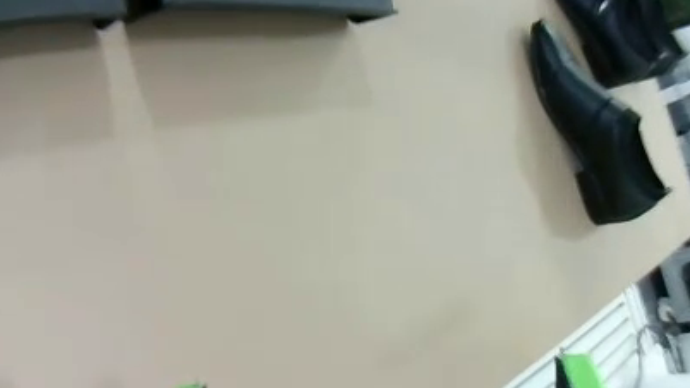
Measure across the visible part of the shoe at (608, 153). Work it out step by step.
True span ≈ 24.0 cm
Edges: (560, 38), (635, 217)
Span in pixels = √((635 − 560)² + (217 − 38)²) = 194 px
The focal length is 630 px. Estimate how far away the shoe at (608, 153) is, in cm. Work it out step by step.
Depth = focal length × true span / span in pixels = 630 × 24.0 / 194 = 77.9 cm
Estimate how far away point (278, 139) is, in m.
0.485
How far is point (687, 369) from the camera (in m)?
2.699
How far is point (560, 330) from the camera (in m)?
0.662
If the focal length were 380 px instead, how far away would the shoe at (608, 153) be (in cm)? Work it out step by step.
Depth = focal length × true span / span in pixels = 380 × 24.0 / 194 = 47.0 cm
